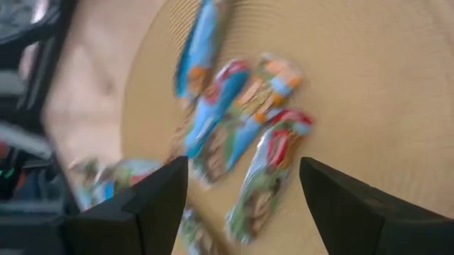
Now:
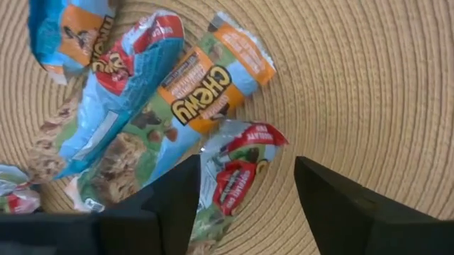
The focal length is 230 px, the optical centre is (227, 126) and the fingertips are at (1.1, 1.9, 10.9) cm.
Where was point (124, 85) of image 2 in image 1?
[215, 99]
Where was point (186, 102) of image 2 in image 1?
[249, 104]
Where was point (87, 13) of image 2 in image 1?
[200, 68]
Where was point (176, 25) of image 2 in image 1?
[241, 64]
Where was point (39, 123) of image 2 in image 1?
[175, 129]
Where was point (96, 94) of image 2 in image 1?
[201, 107]
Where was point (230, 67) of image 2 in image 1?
[271, 81]
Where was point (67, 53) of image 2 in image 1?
[189, 90]
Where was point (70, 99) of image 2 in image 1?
[189, 114]
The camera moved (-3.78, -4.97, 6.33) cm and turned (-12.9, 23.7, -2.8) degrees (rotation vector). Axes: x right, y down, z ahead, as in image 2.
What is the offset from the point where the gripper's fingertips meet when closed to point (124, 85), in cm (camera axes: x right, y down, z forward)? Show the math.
Match in image 1: (215, 99)
Lens distortion: small
With the camera's turn undone = (215, 99) rotated by (12.9, -23.7, 2.8) degrees = (110, 33)
Parallax in y = 33 - 85 = -52 px
Pixels from centre = 33 - 126 = -93 px
Depth = (focal length * move down - pixels from centre * move ahead) / parallax = (230 * (-4.97) - (-93) * 6.33) / (-52) = (-1143.1 - (-588.69)) / (-52) = -554.41 / (-52) = 10.7 cm
Right of the camera = (x - centre x) * depth / focal length = (124 - 227) * 10.7 / 230 = -4.8 cm
Down from the camera = (y - centre y) * depth / focal length = (85 - 126) * 10.7 / 230 = -1.9 cm
Offset = (right, down, depth) - fingertips = (-4.8, -1.9, 10.7) - (1.1, 1.9, 10.9) = (-5.9, -3.8, -0.2) cm
Between the fingers? no
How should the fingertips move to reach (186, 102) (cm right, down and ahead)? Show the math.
Match in image 1: (249, 104)
Lens distortion: small
With the camera's turn undone = (249, 104) rotated by (12.9, -23.7, 2.8) degrees = (152, 45)
Parallax in y = 45 - 102 = -57 px
Pixels from centre = 45 - 126 = -81 px
Depth = (focal length * move down - pixels from centre * move ahead) / parallax = (230 * (-4.97) - (-81) * 6.33) / (-57) = (-1143.1 - (-512.73)) / (-57) = -630.37 / (-57) = 11.1 cm
Right of the camera = (x - centre x) * depth / focal length = (186 - 227) * 11.1 / 230 = -2.0 cm
Down from the camera = (y - centre y) * depth / focal length = (102 - 126) * 11.1 / 230 = -1.2 cm
Offset = (right, down, depth) - fingertips = (-2.0, -1.2, 11.1) - (1.1, 1.9, 10.9) = (-3.1, -3.1, 0.2) cm
Between the fingers? no
